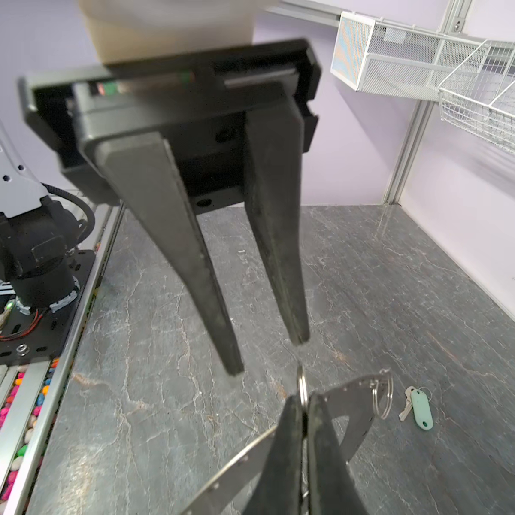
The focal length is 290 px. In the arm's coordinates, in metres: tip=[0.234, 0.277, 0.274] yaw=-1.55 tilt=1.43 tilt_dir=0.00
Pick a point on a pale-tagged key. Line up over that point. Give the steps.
Pale-tagged key: pixel (408, 392)
Going straight down, the gripper lands: below the image
Error right in the image ≈ 0.187 m
Error up in the image ≈ 0.176 m
Image right, in the arm's axes = (cos(yaw), sin(yaw)) = (cos(-1.55), sin(-1.55)) = (0.021, -1.000)
Image up, in the arm's axes = (-sin(yaw), cos(yaw)) = (1.000, 0.021)
Move = error right × image right + error up × image up = 0.187 × (0.021, -1.000) + 0.176 × (1.000, 0.021) = (0.180, -0.183) m
Goal = tip + move = (0.234, 0.277) + (0.180, -0.183) = (0.414, 0.094) m
Distance to move = √(0.180² + (-0.183)²) = 0.257 m
Lined up already (within 0.02 m)? 0.257 ≥ 0.02, so no
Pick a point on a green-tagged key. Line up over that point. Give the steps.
Green-tagged key: pixel (422, 413)
Going straight down, the gripper lands: below the image
Error right in the image ≈ 0.198 m
Error up in the image ≈ 0.149 m
Image right, in the arm's axes = (cos(yaw), sin(yaw)) = (cos(-1.55), sin(-1.55)) = (0.021, -1.000)
Image up, in the arm's axes = (-sin(yaw), cos(yaw)) = (1.000, 0.021)
Move = error right × image right + error up × image up = 0.198 × (0.021, -1.000) + 0.149 × (1.000, 0.021) = (0.153, -0.195) m
Goal = tip + move = (0.234, 0.277) + (0.153, -0.195) = (0.387, 0.082) m
Distance to move = √(0.153² + (-0.195)²) = 0.248 m
Lined up already (within 0.02 m)? 0.248 ≥ 0.02, so no
